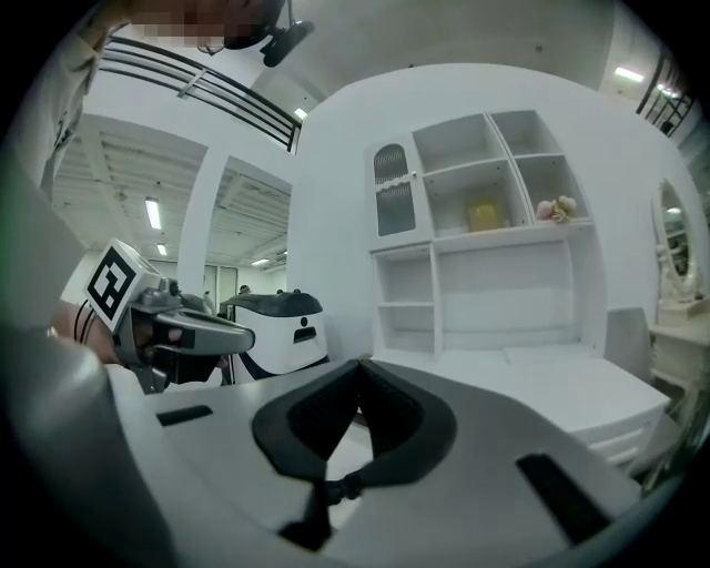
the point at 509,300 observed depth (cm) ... 62.9
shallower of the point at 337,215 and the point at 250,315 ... point at 250,315
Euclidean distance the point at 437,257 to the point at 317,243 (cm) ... 99.2
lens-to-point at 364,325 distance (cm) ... 107.6
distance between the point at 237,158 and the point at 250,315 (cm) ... 155.1
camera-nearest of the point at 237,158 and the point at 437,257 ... point at 437,257
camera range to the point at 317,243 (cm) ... 139.0
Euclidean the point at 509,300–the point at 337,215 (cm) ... 124.1
